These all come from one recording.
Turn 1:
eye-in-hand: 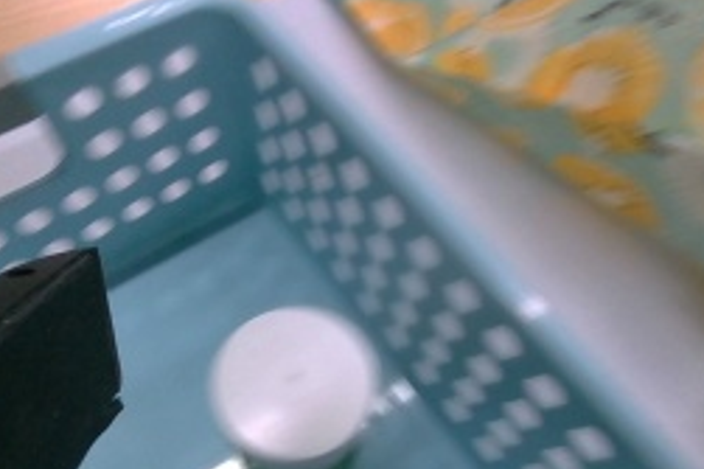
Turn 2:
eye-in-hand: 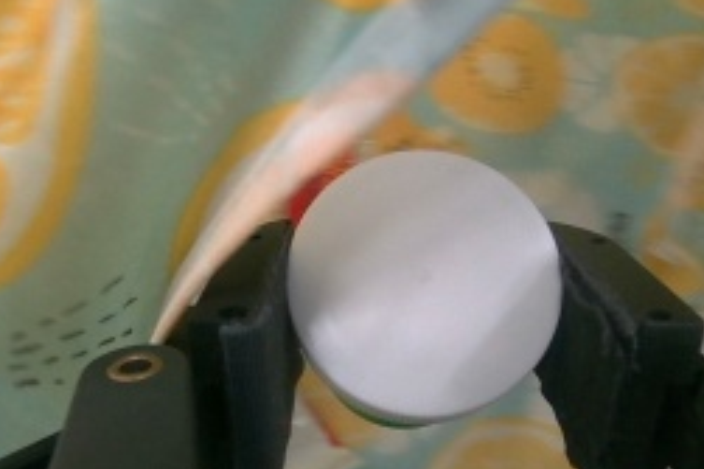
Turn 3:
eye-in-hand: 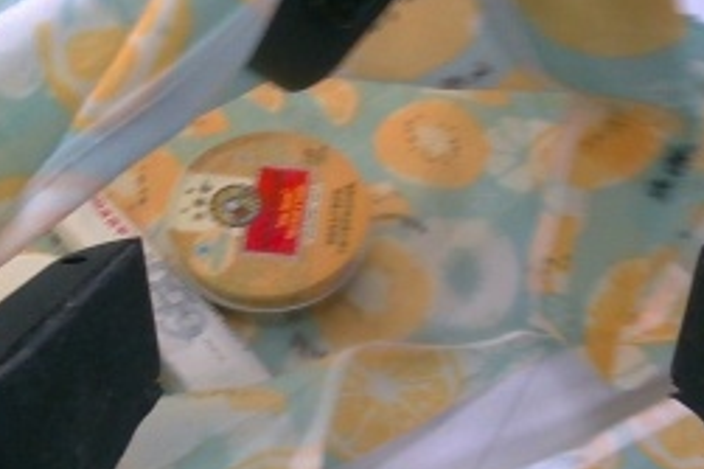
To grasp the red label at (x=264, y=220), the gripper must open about 0.016 m.
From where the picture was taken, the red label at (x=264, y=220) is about 0.212 m away.
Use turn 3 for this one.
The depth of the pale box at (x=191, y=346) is 0.208 m.
